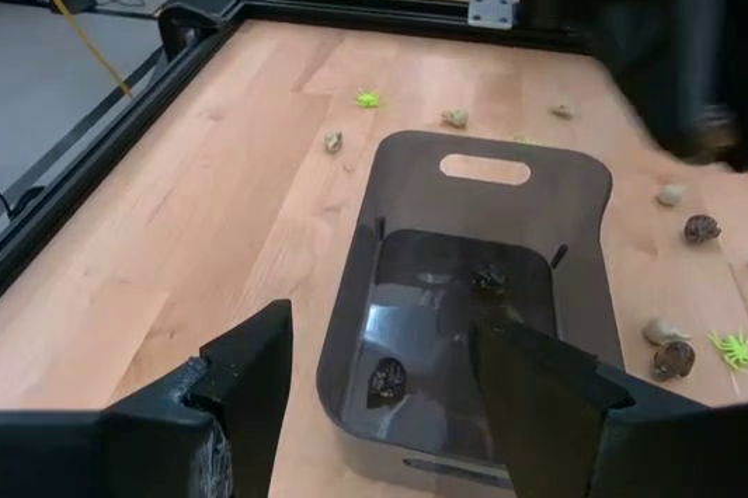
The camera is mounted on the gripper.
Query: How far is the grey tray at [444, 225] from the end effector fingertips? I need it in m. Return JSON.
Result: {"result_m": 0.240}
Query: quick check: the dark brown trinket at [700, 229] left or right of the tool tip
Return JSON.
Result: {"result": "right"}
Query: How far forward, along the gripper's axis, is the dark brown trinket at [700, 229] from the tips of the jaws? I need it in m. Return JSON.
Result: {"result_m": 0.222}
